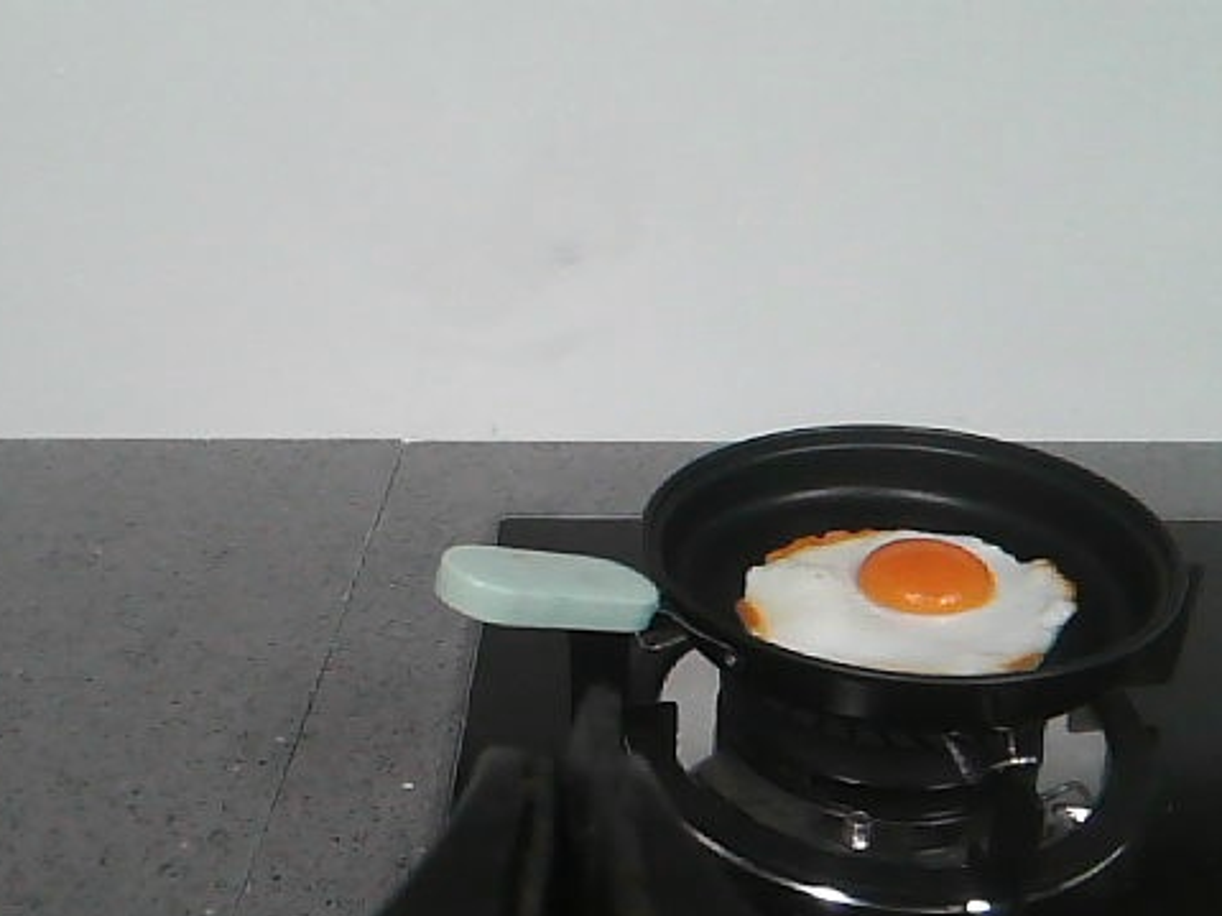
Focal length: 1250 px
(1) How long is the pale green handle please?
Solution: 2.4 inches
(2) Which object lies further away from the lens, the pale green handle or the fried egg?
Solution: The fried egg
